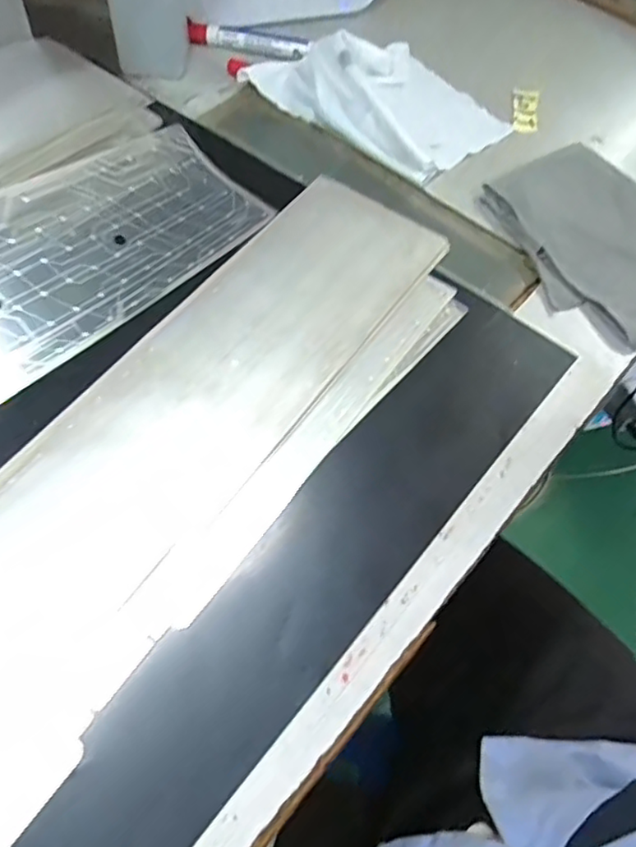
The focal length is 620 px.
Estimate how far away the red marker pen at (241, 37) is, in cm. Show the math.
Edges: (187, 31), (306, 52)
Actual span parallel to the image plane: about 10.7 cm
Span in pixels = sqrt((306 - 187)^2 + (52 - 31)^2) = 121 px
Depth = focal length * actual span / span in pixels = 620 * 10.7 / 121 = 54.8 cm
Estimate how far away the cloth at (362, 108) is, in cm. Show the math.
Edges: (244, 73), (512, 130)
Actual span parallel to the image plane: about 22.1 cm
Span in pixels = sqrt((512 - 244)^2 + (130 - 73)^2) = 274 px
Depth = focal length * actual span / span in pixels = 620 * 22.1 / 274 = 50.0 cm
